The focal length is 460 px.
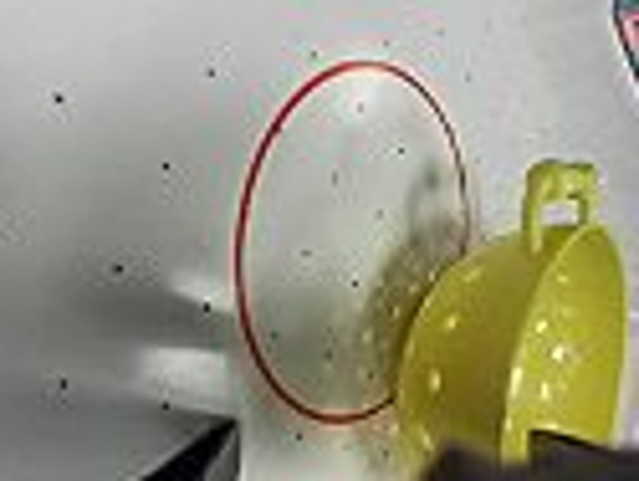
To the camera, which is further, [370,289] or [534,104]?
[534,104]

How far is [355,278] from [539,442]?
0.232ft

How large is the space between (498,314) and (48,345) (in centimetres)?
11.0

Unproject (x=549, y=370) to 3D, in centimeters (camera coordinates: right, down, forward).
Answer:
(10.0, 5.7, 20.6)

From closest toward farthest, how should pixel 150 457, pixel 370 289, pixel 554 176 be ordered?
pixel 150 457, pixel 554 176, pixel 370 289

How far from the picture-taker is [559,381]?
0.674 ft

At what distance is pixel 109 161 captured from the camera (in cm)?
9.8

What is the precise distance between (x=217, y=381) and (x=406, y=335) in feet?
0.279

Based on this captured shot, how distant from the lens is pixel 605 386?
7.94 inches

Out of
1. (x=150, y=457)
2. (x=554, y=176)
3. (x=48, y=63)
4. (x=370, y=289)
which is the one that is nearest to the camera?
(x=48, y=63)

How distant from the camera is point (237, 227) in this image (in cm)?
12.3

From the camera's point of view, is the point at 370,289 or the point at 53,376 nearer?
the point at 53,376

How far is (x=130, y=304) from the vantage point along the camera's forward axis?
0.103m

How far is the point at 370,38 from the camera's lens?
0.157 m

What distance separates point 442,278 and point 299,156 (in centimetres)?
6.3

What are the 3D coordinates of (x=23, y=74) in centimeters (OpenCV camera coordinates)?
(-5.7, -3.2, 8.6)

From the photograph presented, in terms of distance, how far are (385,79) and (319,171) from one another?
0.156 ft

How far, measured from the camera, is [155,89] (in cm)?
10.5

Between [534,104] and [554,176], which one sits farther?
[534,104]

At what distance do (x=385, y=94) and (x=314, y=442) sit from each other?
12.0cm

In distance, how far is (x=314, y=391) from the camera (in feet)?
0.485

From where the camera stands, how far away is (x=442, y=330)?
0.138m

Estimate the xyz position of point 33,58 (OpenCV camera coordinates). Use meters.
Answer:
(-0.055, -0.035, 0.087)
